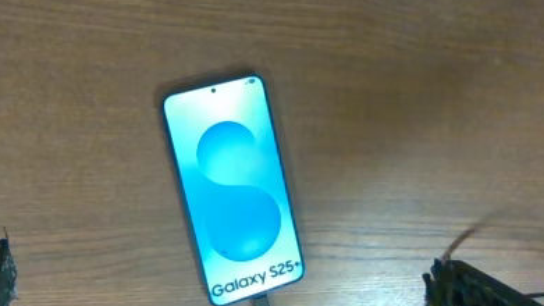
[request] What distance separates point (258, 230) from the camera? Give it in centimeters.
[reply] 33.2 centimeters
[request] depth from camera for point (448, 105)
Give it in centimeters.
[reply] 39.1 centimeters
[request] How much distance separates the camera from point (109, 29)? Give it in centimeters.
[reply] 29.1 centimeters
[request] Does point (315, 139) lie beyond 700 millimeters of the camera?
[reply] no
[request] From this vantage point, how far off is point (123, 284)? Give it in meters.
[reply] 0.313 meters
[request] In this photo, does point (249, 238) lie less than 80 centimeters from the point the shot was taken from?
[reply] yes
